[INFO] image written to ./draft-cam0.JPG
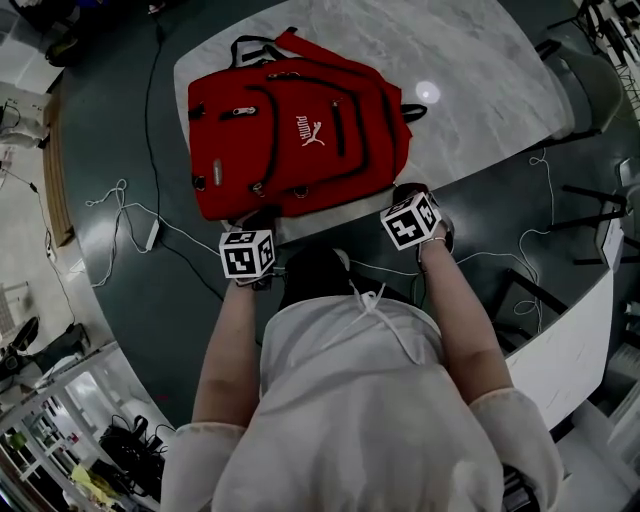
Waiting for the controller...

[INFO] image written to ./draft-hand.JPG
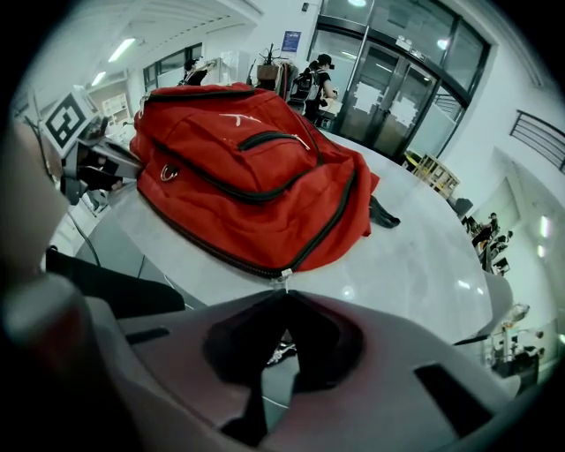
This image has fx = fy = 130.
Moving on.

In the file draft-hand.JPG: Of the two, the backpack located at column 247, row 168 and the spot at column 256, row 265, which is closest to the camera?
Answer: the spot at column 256, row 265
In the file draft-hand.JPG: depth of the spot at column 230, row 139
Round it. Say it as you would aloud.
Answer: thirteen centimetres
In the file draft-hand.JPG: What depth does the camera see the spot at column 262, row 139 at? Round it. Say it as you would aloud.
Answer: fifteen centimetres
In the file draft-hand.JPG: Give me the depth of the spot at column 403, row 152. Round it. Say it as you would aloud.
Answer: two hundred twenty-seven centimetres
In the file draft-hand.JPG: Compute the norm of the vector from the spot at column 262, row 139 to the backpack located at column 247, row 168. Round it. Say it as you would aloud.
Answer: five centimetres
